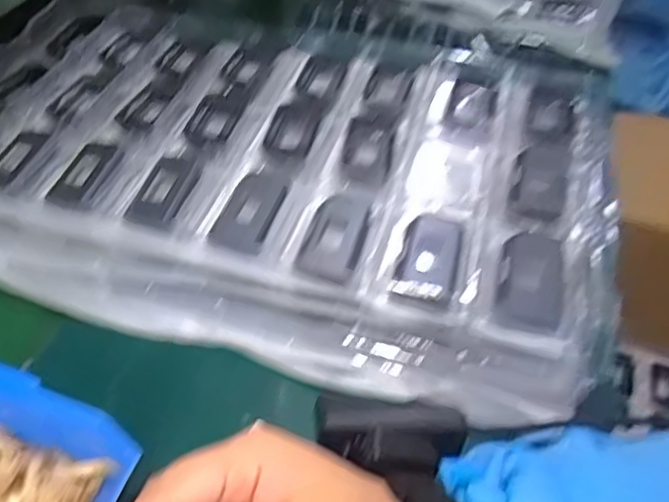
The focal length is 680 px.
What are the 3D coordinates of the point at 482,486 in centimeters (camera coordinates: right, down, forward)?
(6.2, 10.0, 29.6)

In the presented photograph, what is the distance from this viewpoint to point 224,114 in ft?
1.778

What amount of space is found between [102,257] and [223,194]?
0.096m

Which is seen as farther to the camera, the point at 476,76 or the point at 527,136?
the point at 476,76

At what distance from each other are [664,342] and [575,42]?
1.445ft

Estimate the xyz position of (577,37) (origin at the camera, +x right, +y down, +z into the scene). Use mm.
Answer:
(240, -214, 726)

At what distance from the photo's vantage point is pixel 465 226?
1.528 feet

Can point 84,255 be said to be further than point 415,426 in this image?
Yes

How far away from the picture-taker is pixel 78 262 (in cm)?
44.6

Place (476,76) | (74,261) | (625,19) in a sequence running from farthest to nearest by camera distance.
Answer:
(625,19)
(476,76)
(74,261)

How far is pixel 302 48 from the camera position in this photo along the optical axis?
62.8 centimetres

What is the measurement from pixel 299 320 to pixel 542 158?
226 millimetres

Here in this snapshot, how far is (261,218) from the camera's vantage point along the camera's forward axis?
1.461 feet

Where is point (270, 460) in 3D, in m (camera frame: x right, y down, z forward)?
(-0.027, 0.085, 0.274)

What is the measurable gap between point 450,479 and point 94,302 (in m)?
0.272

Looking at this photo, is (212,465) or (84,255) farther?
(84,255)

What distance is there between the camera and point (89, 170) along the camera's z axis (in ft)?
1.541

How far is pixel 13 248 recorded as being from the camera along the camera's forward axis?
1.477 feet

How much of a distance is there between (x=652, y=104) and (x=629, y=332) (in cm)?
35.5

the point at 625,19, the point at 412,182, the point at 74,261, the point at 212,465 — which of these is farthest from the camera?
the point at 625,19

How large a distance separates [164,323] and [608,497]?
27.5cm

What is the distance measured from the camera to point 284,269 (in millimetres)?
410

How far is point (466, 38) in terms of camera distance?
76.2cm
